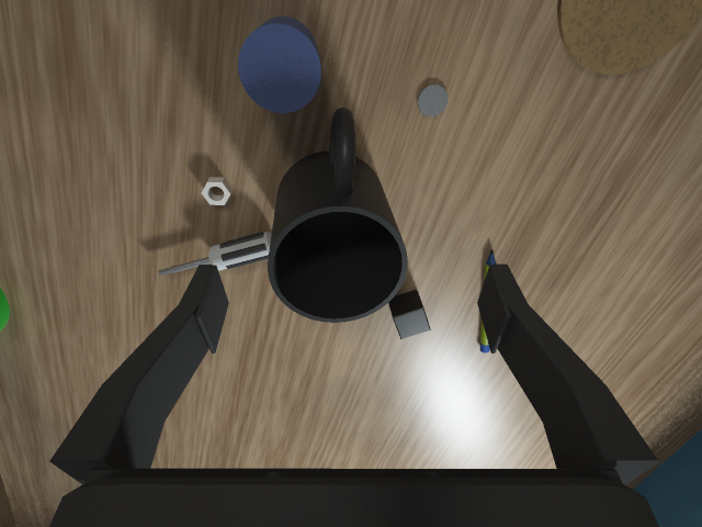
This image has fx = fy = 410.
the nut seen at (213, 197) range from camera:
10.7 inches
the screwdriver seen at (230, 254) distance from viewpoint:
11.1 inches
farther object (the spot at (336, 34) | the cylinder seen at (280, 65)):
the spot at (336, 34)
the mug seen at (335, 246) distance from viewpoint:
11.9 inches
